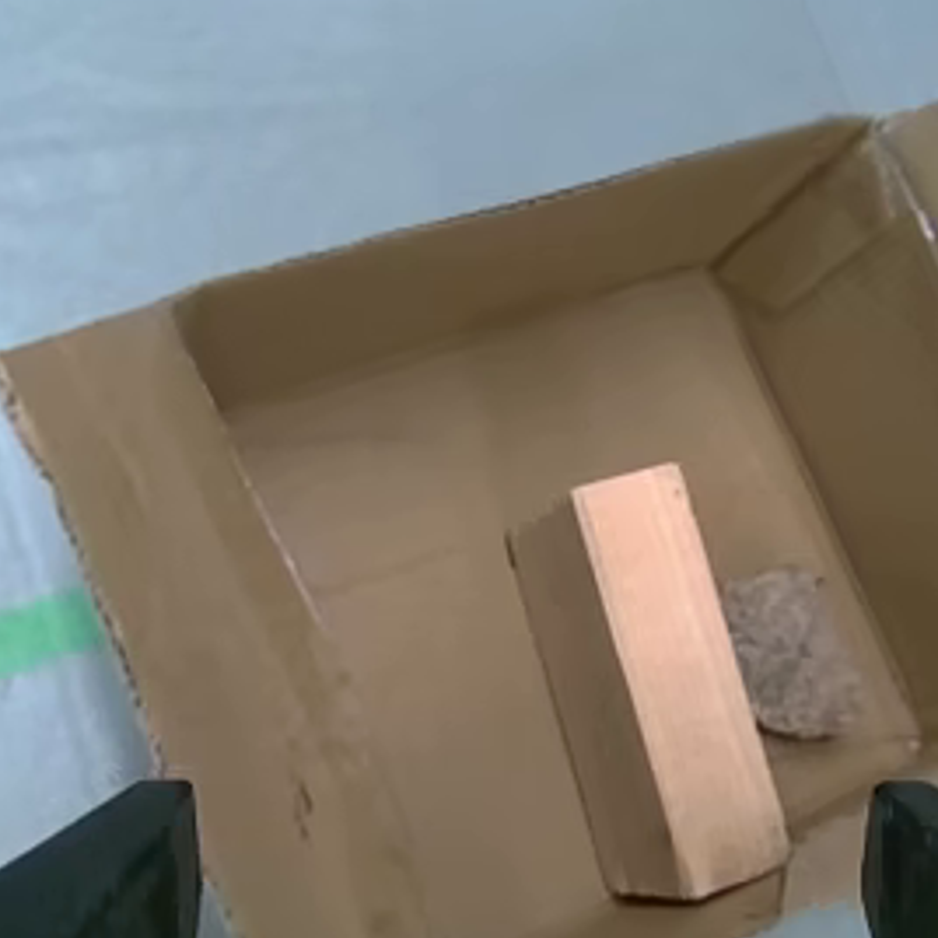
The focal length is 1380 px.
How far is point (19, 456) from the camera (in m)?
0.418
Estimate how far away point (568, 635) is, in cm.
42.2
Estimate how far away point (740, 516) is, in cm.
48.4
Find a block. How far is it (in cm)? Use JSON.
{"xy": [617, 582], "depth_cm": 39.6}
